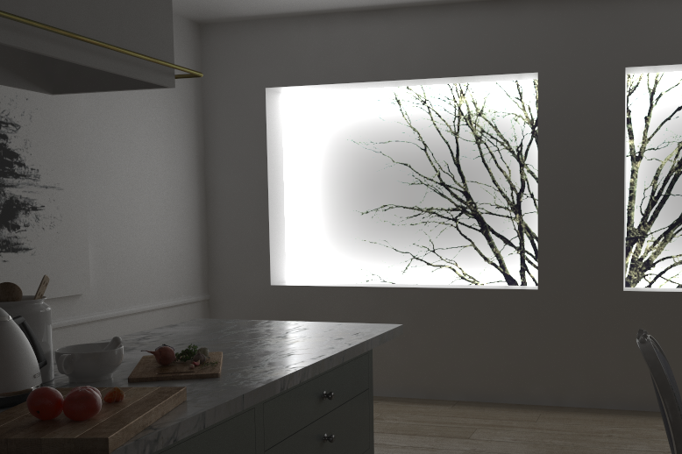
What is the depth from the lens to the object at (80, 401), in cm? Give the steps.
Opposite edges: (26, 399), (122, 399)
Real span parallel to the image plane ≈ 18.7 cm
Span in pixels = 122 − 26 = 96 px
Focal length ≈ 780 px
Depth = focal length × real span ÷ span in pixels = 780 × 18.7 ÷ 96 = 151.9 cm
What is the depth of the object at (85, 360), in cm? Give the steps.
Opposite edges: (57, 367), (123, 354)
Real span parallel to the image plane ≈ 17.0 cm
Span in pixels = √((123 − 57)² + (367 − 354)²) = 67 px
Depth = focal length × real span ÷ span in pixels = 780 × 17.0 ÷ 67 = 197.9 cm
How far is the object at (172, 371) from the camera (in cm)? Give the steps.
Opposite edges: (132, 371), (222, 365)
Real span parallel to the image plane ≈ 24.5 cm
Span in pixels = √((222 − 132)² + (371 − 365)²) = 90 px
Depth = focal length × real span ÷ span in pixels = 780 × 24.5 ÷ 90 = 212.3 cm
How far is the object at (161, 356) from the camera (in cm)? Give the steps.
Opposite edges: (142, 351), (174, 351)
Real span parallel to the image plane ≈ 8.6 cm
Span in pixels = 174 − 142 = 32 px
Depth = focal length × real span ÷ span in pixels = 780 × 8.6 ÷ 32 = 209.6 cm
